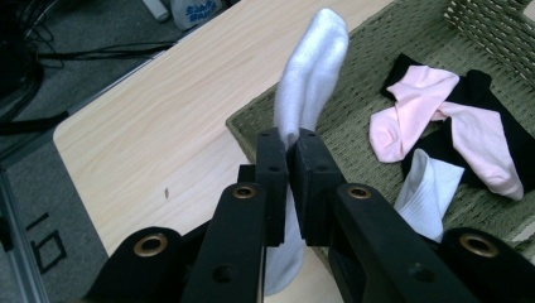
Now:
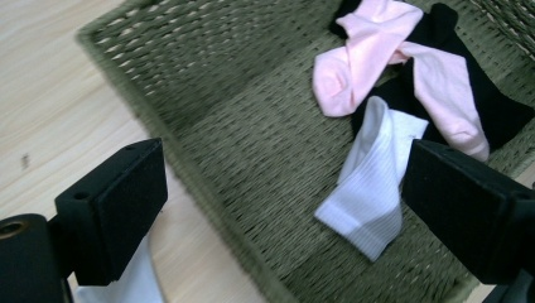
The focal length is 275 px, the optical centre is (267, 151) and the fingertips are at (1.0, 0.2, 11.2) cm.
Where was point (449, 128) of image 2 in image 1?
[485, 173]
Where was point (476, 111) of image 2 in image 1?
[510, 158]
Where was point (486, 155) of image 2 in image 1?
[520, 195]
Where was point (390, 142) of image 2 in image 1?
[433, 184]
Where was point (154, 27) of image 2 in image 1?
[264, 109]
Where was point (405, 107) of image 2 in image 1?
[445, 156]
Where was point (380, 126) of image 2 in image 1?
[424, 172]
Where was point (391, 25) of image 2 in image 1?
[432, 90]
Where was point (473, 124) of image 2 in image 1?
[507, 169]
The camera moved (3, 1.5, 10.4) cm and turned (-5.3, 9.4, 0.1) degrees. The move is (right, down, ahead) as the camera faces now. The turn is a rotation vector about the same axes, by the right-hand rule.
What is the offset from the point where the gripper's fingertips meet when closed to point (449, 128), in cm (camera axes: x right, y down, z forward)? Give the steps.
Same point in image 1: (485, 173)
Lens distortion: small
Without the rotation = (485, 173) rotated by (5.3, -9.4, -0.1) degrees = (419, 146)
Shift in x = 419 - 449 = -30 px
Pixels from centre = 419 - 267 = 152 px
Depth = (focal length · move right - pixels from centre · move ahead) / shift = (275 · 3 - 152 · 10.4) / (-30) = (825 - 1580.8) / (-30) = -755.8 / (-30) = 25.2 cm
Right of the camera ≈ 16.9 cm
Down from the camera ≈ -2.2 cm
Offset = (right, down, depth) - fingertips = (16.9, -2.2, 25.2) - (1.0, 0.2, 11.2) = (15.9, -2.4, 14.0) cm
Between the fingers? no
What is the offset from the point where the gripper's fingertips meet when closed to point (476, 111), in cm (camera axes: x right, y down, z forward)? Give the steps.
Same point in image 1: (510, 158)
Lens distortion: small
Without the rotation = (510, 158) rotated by (5.3, -9.4, -0.1) degrees = (440, 133)
Shift in x = 440 - 476 = -36 px
Pixels from centre = 440 - 267 = 173 px
Depth = (focal length · move right - pixels from centre · move ahead) / shift = (275 · 3 - 173 · 10.4) / (-36) = (825 - 1799.2) / (-36) = -974.2 / (-36) = 27.1 cm
Right of the camera ≈ 20.8 cm
Down from the camera ≈ -4.0 cm
Offset = (right, down, depth) - fingertips = (20.8, -4.0, 27.1) - (1.0, 0.2, 11.2) = (19.8, -4.2, 15.9) cm
Between the fingers? no
